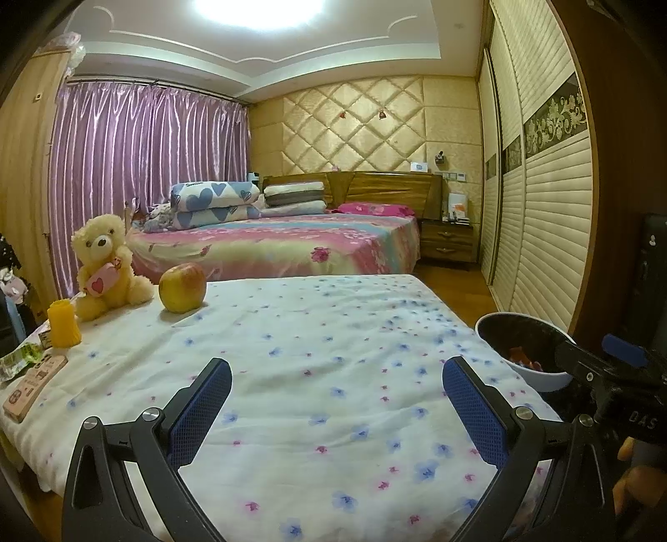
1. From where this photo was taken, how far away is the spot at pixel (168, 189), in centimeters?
Roughly 214.3 cm.
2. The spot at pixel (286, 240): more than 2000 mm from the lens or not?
Nope.
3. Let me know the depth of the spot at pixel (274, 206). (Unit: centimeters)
Roughly 211.1 cm.
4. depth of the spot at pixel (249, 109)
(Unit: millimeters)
Roughly 2917 mm.
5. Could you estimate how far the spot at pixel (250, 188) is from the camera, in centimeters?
Roughly 181.0 cm.
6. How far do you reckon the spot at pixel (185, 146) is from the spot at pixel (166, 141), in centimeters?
Roughly 27.9 cm.
